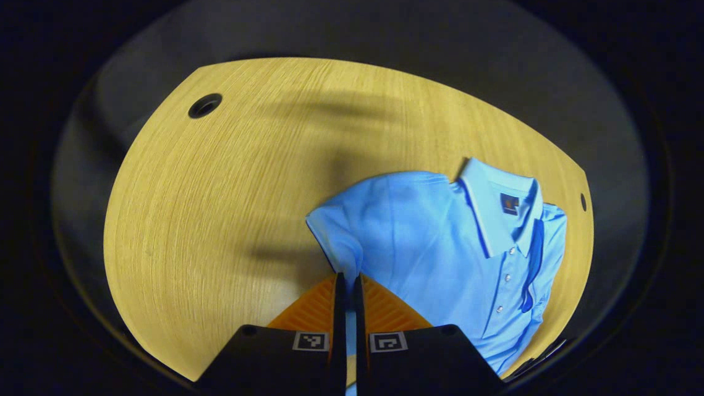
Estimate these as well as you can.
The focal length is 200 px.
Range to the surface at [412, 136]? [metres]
0.205 m, roughly.

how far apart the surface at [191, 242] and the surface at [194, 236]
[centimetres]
~0.8 cm

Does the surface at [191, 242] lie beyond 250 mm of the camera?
No

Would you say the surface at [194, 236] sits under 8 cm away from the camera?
No

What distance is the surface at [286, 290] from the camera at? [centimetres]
I'd say 14.6 cm.

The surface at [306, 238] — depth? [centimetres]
The surface at [306, 238] sits about 16.1 cm away.

